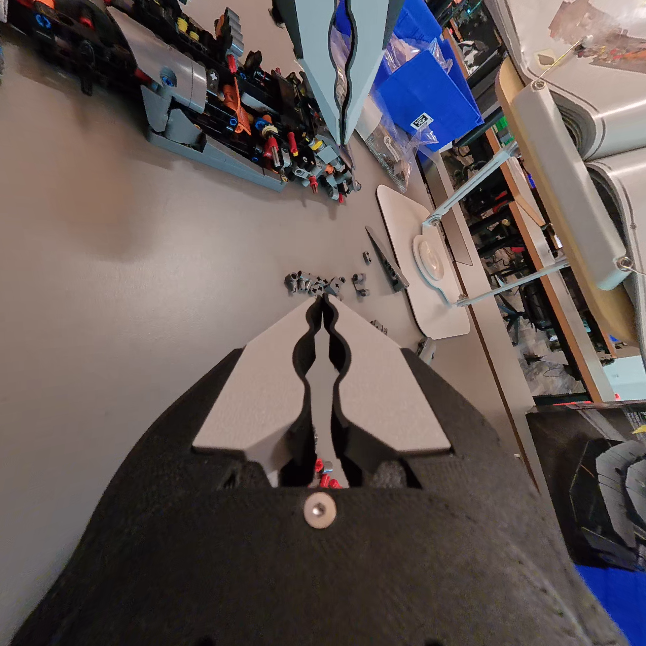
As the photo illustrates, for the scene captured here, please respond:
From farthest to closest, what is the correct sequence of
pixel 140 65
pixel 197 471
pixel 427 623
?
pixel 140 65 → pixel 197 471 → pixel 427 623

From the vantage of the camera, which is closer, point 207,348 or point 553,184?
point 207,348

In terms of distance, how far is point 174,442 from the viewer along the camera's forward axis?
0.07m

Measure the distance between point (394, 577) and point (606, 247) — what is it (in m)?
0.31

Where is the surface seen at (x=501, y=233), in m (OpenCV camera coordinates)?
(2.341, -1.172, 3.555)

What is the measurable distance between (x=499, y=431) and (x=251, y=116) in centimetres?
48.6

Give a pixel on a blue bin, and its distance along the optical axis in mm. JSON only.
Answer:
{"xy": [429, 87], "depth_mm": 438}

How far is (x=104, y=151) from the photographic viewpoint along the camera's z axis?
0.511 ft

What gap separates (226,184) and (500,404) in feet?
1.56

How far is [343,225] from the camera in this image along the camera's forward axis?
29.3 centimetres

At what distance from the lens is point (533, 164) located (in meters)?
0.27

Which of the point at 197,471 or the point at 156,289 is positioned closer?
the point at 197,471

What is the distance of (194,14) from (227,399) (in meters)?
0.35

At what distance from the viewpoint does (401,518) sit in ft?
0.16

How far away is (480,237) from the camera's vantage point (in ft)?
12.02

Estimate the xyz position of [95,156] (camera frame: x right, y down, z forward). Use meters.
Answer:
(-0.127, -0.093, 0.152)

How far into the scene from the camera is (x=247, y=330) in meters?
0.18

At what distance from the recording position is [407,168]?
421 mm
